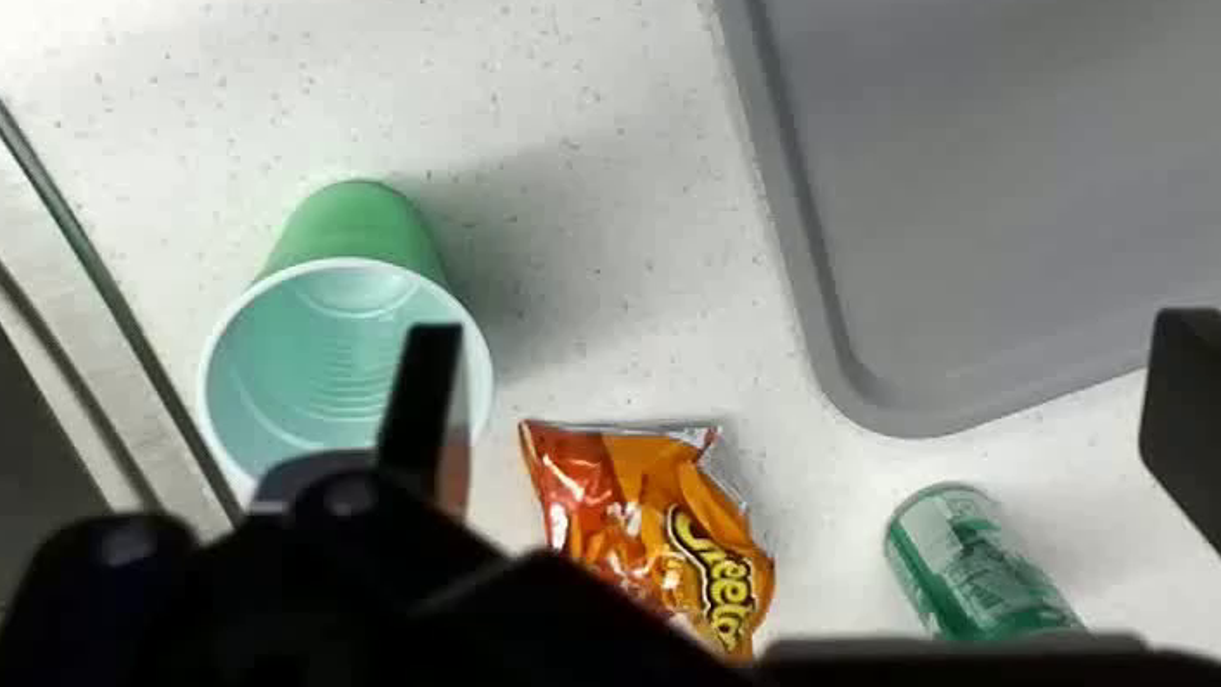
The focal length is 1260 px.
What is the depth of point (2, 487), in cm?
65.0
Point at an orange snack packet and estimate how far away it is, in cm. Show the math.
Location: (647, 521)
Endpoints: (548, 538), (754, 543)
Size in the image = sqrt((754 - 548)**2 + (543 - 538)**2) = 206 px
Actual size ~ 8.6 cm
Distance = focal length * actual size / size in the image = 1260 * 8.6 / 206 = 52.6 cm
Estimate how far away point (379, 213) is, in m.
0.460
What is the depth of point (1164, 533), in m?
0.620
